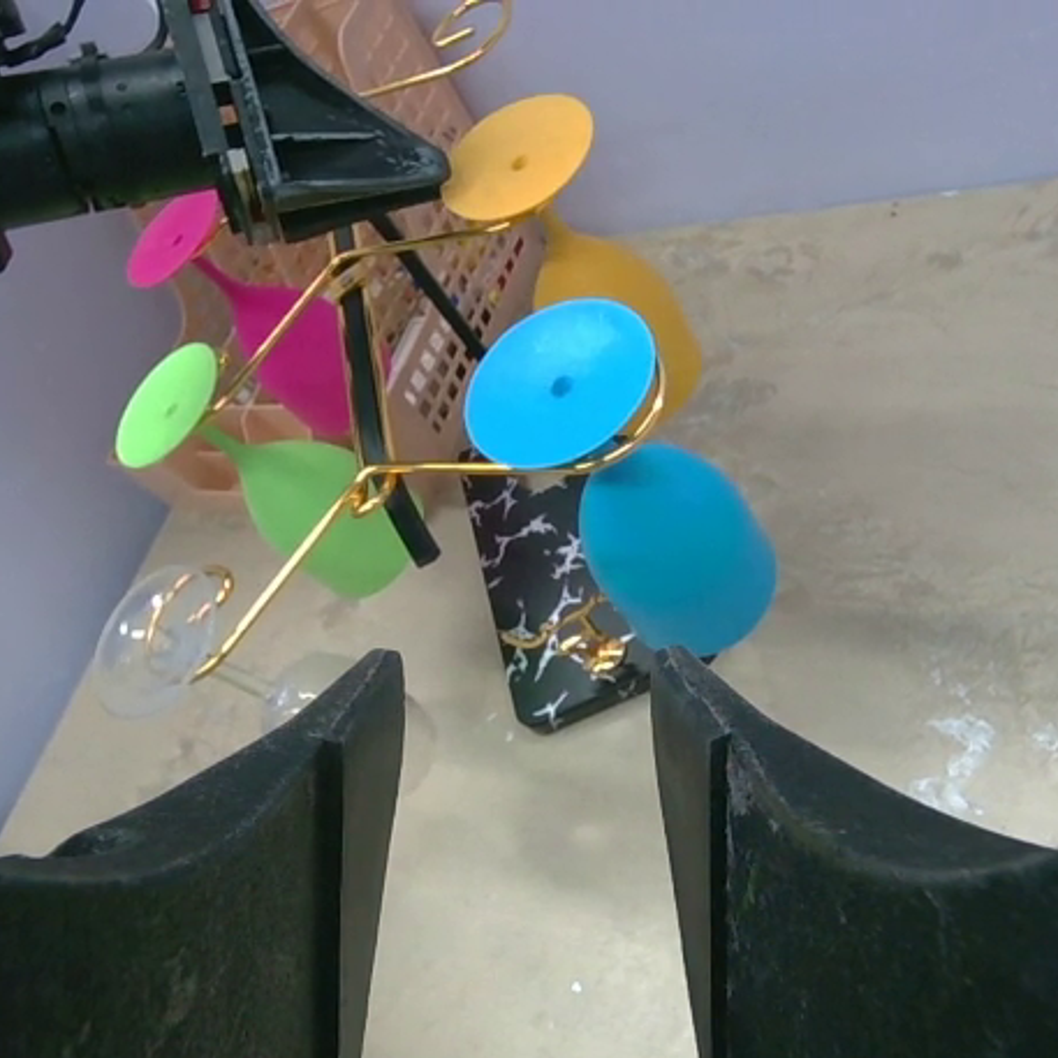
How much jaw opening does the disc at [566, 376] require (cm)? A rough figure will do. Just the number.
7
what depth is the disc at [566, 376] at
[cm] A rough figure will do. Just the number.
33
